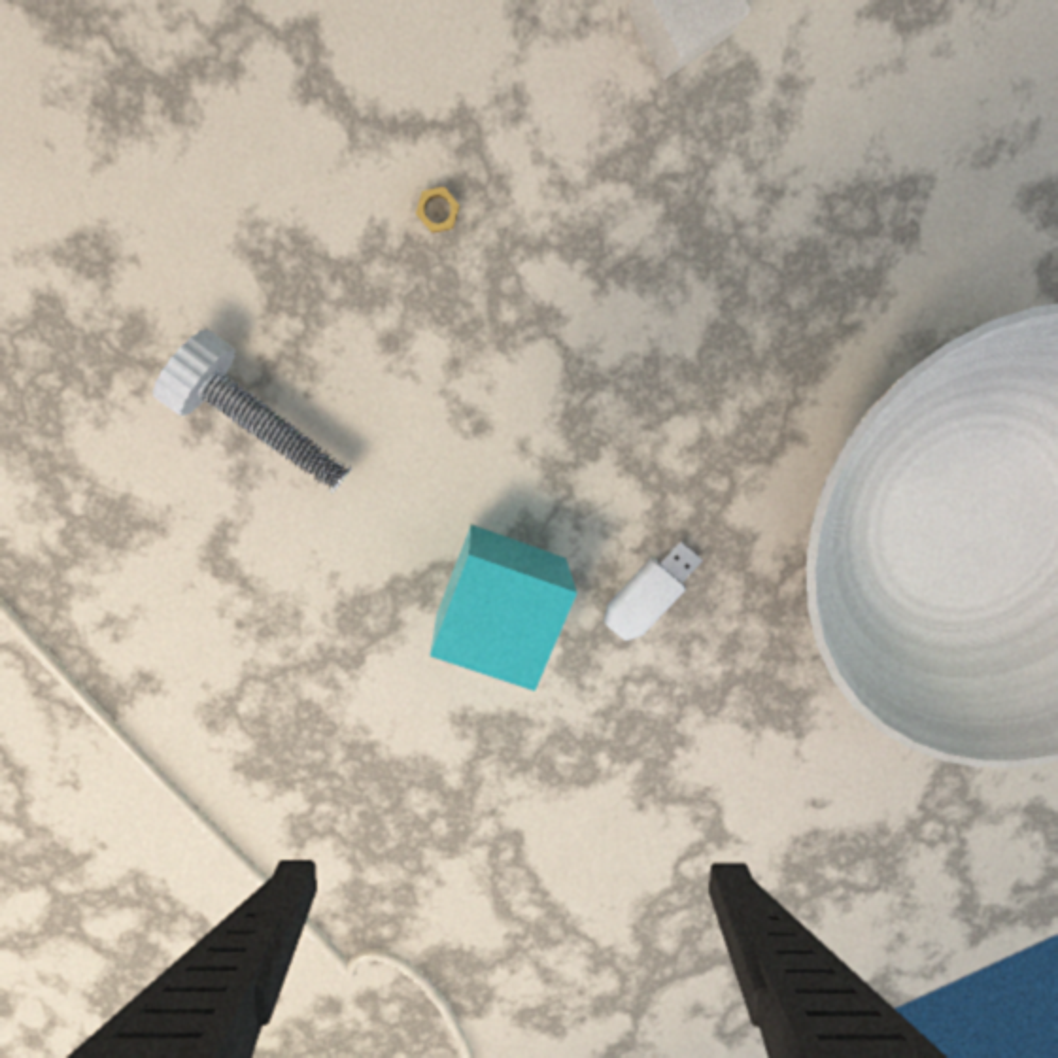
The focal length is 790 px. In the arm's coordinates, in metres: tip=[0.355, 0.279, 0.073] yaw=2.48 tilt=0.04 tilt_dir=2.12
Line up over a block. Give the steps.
Block: pixel (503, 609)
Spot straight below the gripper: (502, 642)
Offset right in the image ≈ 0.001 m
Offset up in the image ≈ 0.012 m
Image right, in the arm's axes = (cos(yaw), sin(yaw)) = (cos(2.48), sin(2.48)) = (-0.789, 0.614)
Image up, in the arm's axes = (-sin(yaw), cos(yaw)) = (-0.614, -0.789)
Move = offset right × image right + offset up × image up = 0.001 × (-0.789, 0.614) + 0.012 × (-0.614, -0.789) = (-0.008, -0.009) m
Target = tip + move = (0.355, 0.279) + (-0.008, -0.009) = (0.347, 0.270) m
Length of the move = √((-0.008)² + (-0.009)²) = 0.012 m
Lined up before the move (within 0.02 m)? 0.012 < 0.02, so yes
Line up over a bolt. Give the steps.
Bolt: pixel (206, 382)
Spot straight below the gripper: (502, 642)
Offset right in the image ≈ -0.097 m
Offset up in the image ≈ 0.084 m
Image right, in the arm's axes = (cos(yaw), sin(yaw)) = (cos(2.48), sin(2.48)) = (-0.789, 0.614)
Image up, in the arm's axes = (-sin(yaw), cos(yaw)) = (-0.614, -0.789)
Move = offset right × image right + offset up × image up = -0.097 × (-0.789, 0.614) + 0.084 × (-0.614, -0.789) = (0.025, -0.126) m
Target = tip + move = (0.355, 0.279) + (0.025, -0.126) = (0.380, 0.153) m
Length of the move = √(0.025² + (-0.126)²) = 0.128 m
Lined up before the move (within 0.02 m)? 0.128 ≥ 0.02, so no
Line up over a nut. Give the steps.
Nut: pixel (437, 195)
Spot straight below the gripper: (502, 642)
Offset right in the image ≈ -0.022 m
Offset up in the image ≈ 0.145 m
Image right, in the arm's axes = (cos(yaw), sin(yaw)) = (cos(2.48), sin(2.48)) = (-0.789, 0.614)
Image up, in the arm's axes = (-sin(yaw), cos(yaw)) = (-0.614, -0.789)
Move = offset right × image right + offset up × image up = -0.022 × (-0.789, 0.614) + 0.145 × (-0.614, -0.789) = (-0.072, -0.128) m
Target = tip + move = (0.355, 0.279) + (-0.072, -0.128) = (0.283, 0.151) m
Length of the move = √((-0.072)² + (-0.128)²) = 0.147 m
Lined up before the move (within 0.02 m)? 0.147 ≥ 0.02, so no
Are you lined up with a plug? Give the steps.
Plug: pixel (650, 592)
Spot straight below the gripper: (502, 642)
Offset right in the image ≈ 0.056 m
Offset up in the image ≈ 0.007 m
Image right, in the arm's axes = (cos(yaw), sin(yaw)) = (cos(2.48), sin(2.48)) = (-0.789, 0.614)
Image up, in the arm's axes = (-sin(yaw), cos(yaw)) = (-0.614, -0.789)
Move = offset right × image right + offset up × image up = 0.056 × (-0.789, 0.614) + 0.007 × (-0.614, -0.789) = (-0.048, 0.029) m
Target = tip + move = (0.355, 0.279) + (-0.048, 0.029) = (0.307, 0.308) m
Length of the move = √((-0.048)² + 0.029²) = 0.056 m
Lined up (within 0.02 m)? 0.056 ≥ 0.02, so no
